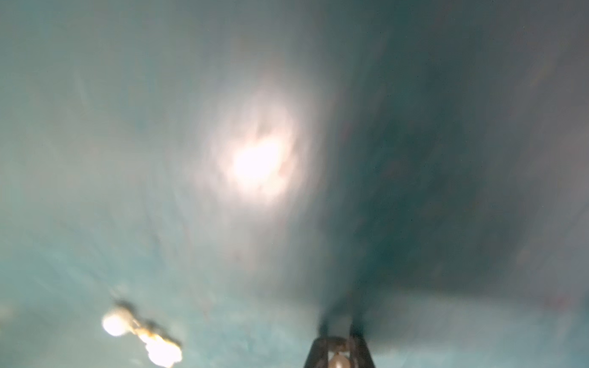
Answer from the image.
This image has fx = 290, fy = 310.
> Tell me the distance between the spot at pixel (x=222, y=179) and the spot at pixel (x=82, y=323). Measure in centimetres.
About 10.2 centimetres.
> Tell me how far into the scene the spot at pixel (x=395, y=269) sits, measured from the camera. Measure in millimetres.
About 73 millimetres.
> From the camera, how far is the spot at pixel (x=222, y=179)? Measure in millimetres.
About 72 millimetres.
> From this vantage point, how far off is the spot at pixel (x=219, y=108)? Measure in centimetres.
About 6.3 centimetres.
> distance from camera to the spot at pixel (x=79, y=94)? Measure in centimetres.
About 7.0 centimetres.
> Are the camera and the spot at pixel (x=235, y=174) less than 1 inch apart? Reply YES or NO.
NO.
